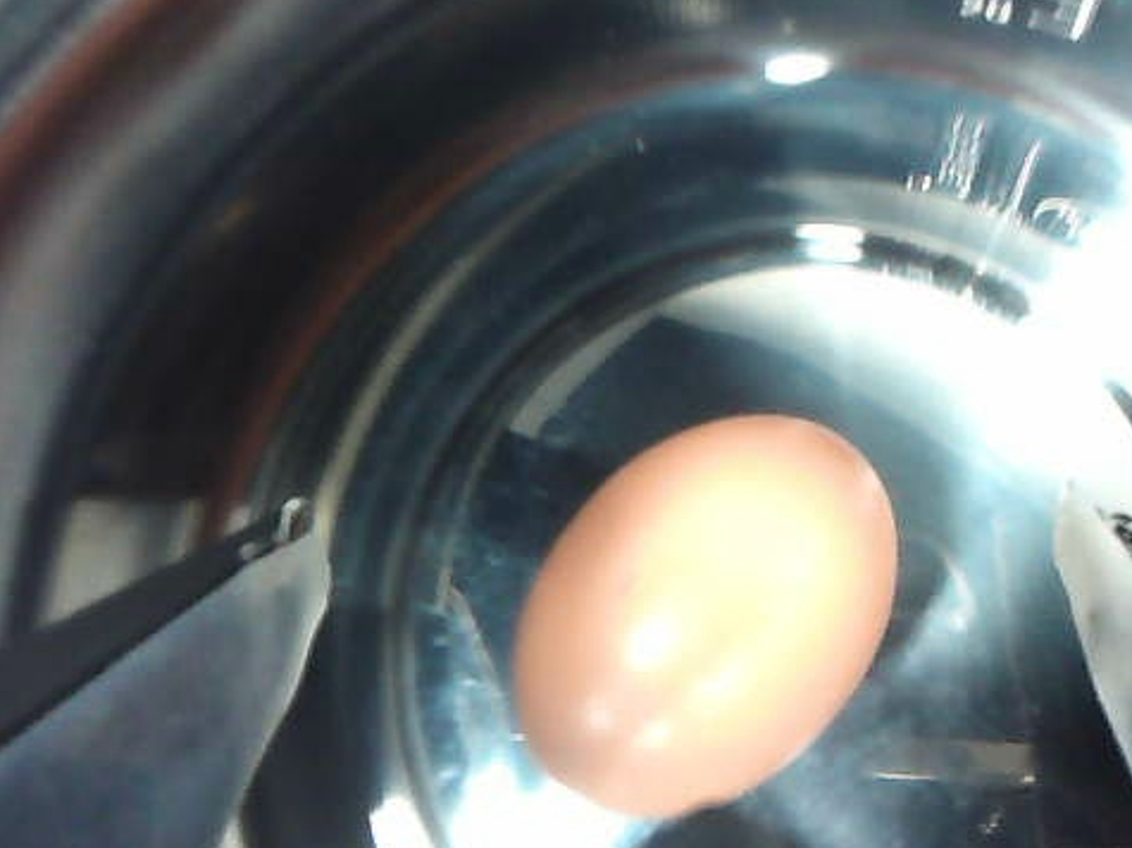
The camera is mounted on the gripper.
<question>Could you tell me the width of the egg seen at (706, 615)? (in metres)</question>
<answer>Approximately 0.043 metres.</answer>
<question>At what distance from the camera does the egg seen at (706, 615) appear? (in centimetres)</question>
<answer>Approximately 12.6 centimetres.</answer>
